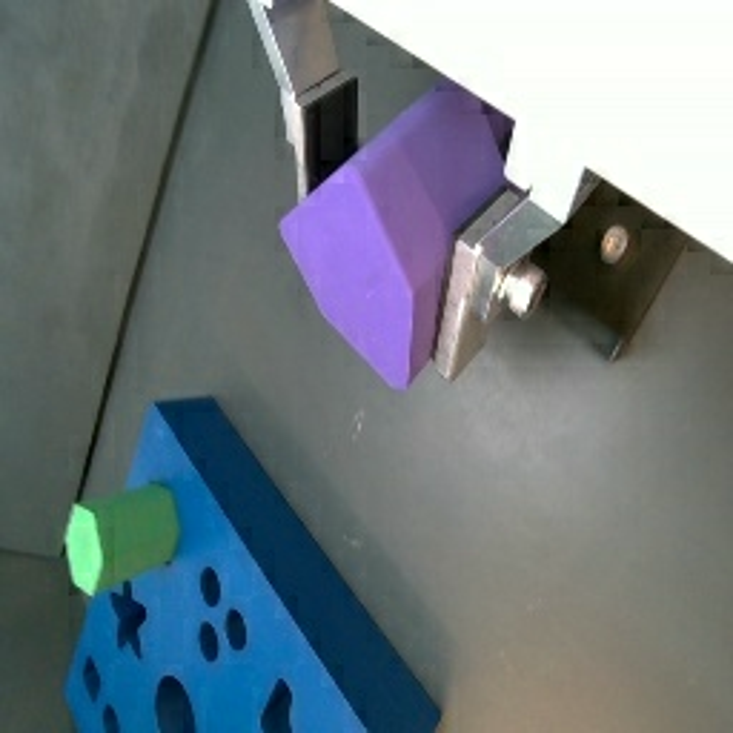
For this image, determine the depth of pixel <350, 465>.
=> The estimated depth of pixel <350, 465> from the camera is 0.279 metres.
Find the distance between pixel <21, 705> and the camera.
=> The range from the camera to pixel <21, 705> is 0.382 metres.
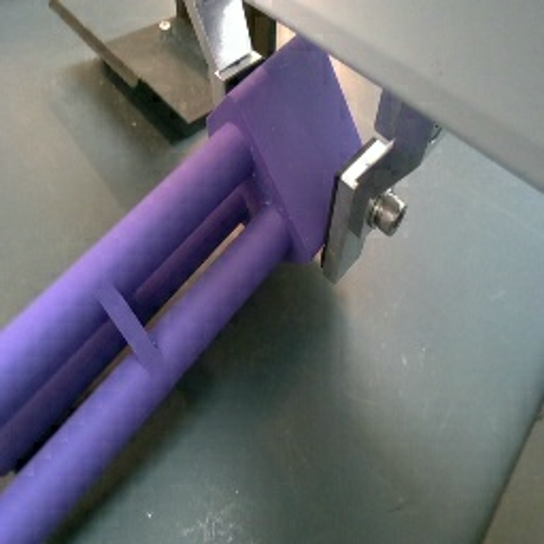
For this image, determine the depth of pixel <538, 421>.
=> The estimated depth of pixel <538, 421> from the camera is 0.117 metres.
Find the distance between pixel <262, 234> and the camera.
=> The range from the camera to pixel <262, 234> is 0.117 metres.
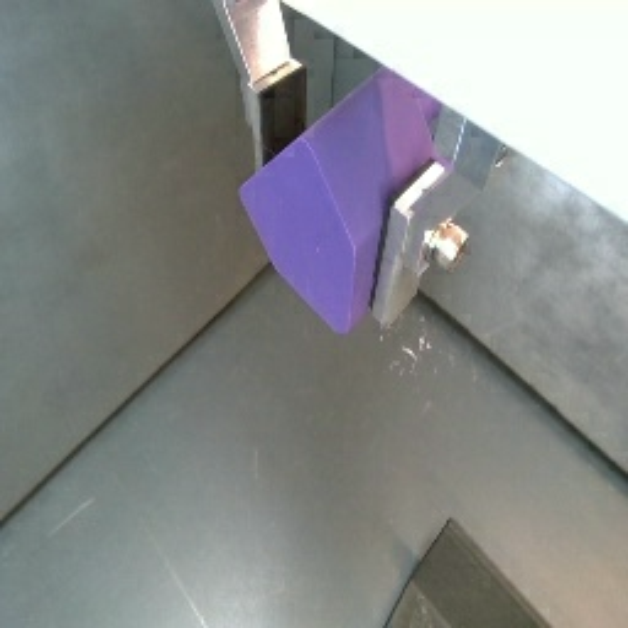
For this image, determine the depth of pixel <386, 501>.
=> The estimated depth of pixel <386, 501> from the camera is 0.267 metres.
Find the distance between pixel <165, 589> and the camera.
=> The range from the camera to pixel <165, 589> is 0.239 metres.
